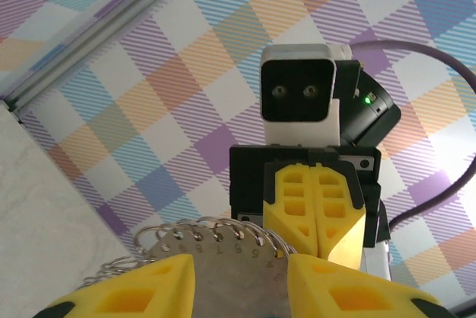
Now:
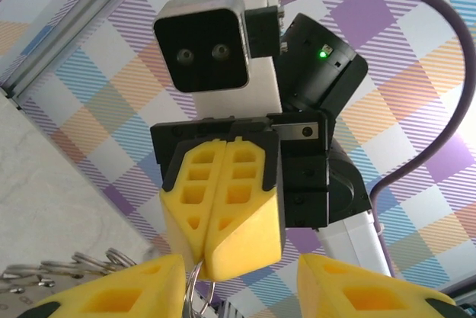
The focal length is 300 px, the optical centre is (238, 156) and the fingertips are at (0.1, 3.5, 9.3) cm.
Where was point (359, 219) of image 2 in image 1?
[379, 247]
